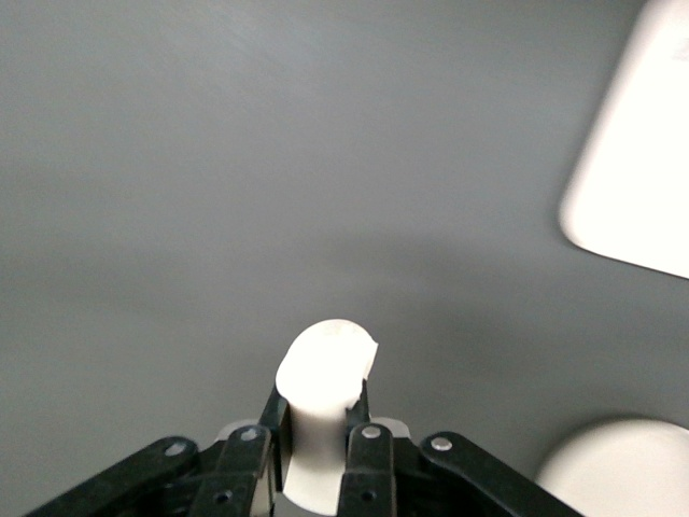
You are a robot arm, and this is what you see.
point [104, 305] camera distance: 40 centimeters
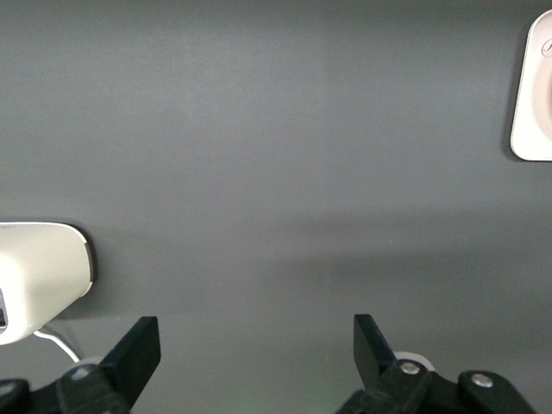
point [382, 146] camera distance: 54 centimeters
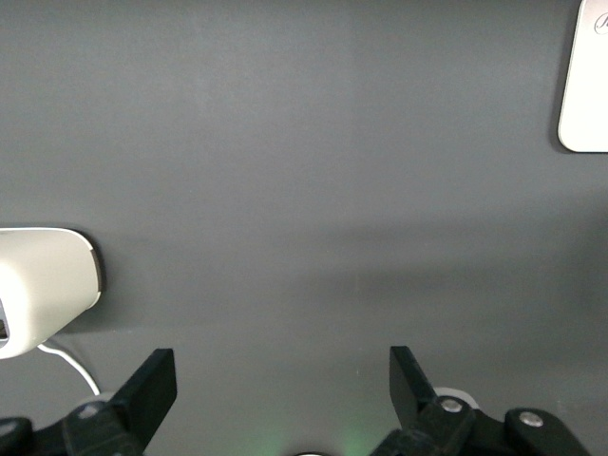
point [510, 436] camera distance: 9 centimeters
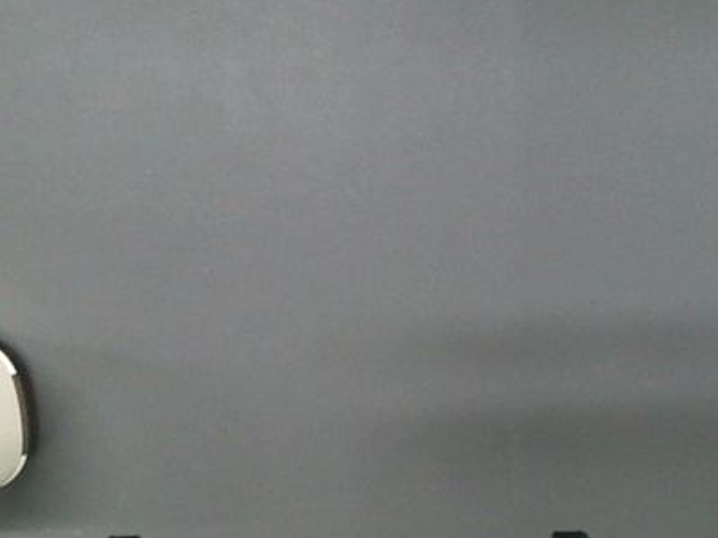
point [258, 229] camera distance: 55 centimeters
